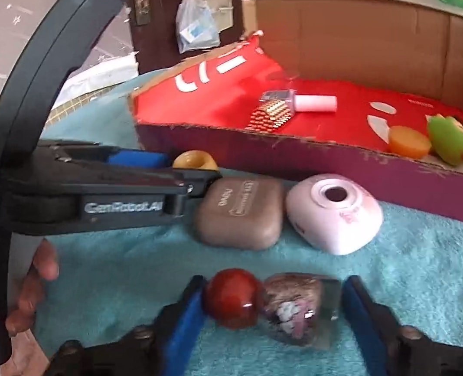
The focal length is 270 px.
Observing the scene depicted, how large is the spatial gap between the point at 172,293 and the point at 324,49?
364mm

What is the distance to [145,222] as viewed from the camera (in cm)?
11.0

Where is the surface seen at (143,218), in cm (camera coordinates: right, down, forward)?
(-3.8, 1.2, 10.9)

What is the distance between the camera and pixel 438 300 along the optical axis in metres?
0.091

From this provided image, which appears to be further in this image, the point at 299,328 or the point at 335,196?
the point at 335,196

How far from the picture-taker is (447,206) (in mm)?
122

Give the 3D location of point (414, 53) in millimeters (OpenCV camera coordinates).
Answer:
(233, -192, 262)

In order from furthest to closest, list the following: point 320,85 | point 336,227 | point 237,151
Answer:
point 320,85, point 237,151, point 336,227

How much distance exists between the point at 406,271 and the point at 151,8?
1.165 metres

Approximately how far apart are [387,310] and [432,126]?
18.0cm

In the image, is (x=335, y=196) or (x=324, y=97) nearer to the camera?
(x=335, y=196)

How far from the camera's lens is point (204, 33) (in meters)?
1.003

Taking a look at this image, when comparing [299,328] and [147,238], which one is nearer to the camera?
[299,328]

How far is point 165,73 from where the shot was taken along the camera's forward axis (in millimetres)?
241

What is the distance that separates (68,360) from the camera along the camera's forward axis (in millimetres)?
57

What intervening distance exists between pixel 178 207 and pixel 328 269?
7.8 centimetres

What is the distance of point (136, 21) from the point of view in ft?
2.764

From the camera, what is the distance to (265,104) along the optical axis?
23.9 cm

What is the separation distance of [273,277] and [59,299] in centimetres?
13.1

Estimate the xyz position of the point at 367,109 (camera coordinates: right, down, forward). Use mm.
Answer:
(149, -92, 262)

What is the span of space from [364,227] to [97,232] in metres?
0.169

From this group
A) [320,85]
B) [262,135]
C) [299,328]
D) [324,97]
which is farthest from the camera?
[320,85]

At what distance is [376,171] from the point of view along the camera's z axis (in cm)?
13.3
